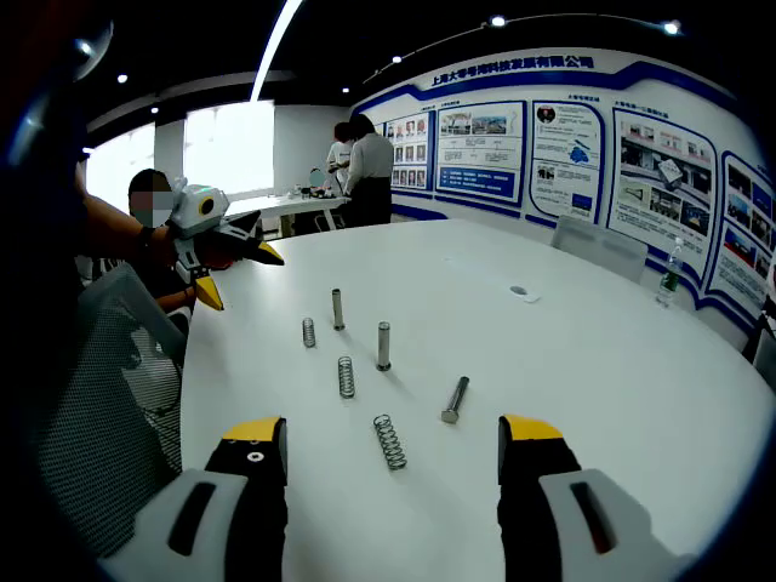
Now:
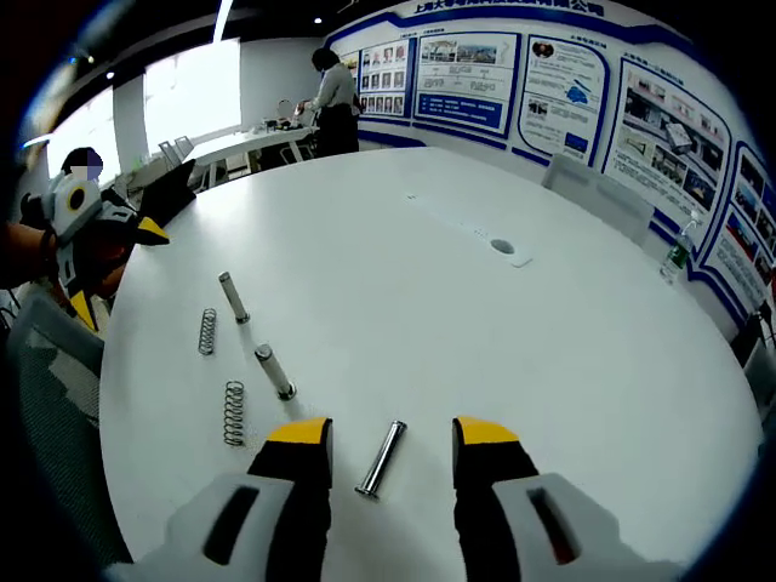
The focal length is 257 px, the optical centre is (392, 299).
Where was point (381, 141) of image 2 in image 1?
[406, 214]
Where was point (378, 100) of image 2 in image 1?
[403, 173]
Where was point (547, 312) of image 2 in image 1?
[553, 327]
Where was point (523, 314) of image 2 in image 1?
[535, 328]
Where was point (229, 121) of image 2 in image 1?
[263, 184]
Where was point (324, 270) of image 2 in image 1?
[394, 303]
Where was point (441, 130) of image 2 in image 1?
[461, 202]
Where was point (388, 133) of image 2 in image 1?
[412, 206]
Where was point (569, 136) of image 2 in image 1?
[575, 196]
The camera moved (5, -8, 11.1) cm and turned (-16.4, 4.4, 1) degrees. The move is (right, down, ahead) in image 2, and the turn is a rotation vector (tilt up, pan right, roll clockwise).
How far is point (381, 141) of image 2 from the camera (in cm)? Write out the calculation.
In image 1: (406, 214)
Lens distortion: too large to triangulate
Depth ≈ 286.8 cm
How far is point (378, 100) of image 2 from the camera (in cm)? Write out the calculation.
In image 1: (403, 173)
Lens distortion: too large to triangulate
Depth ≈ 253.2 cm
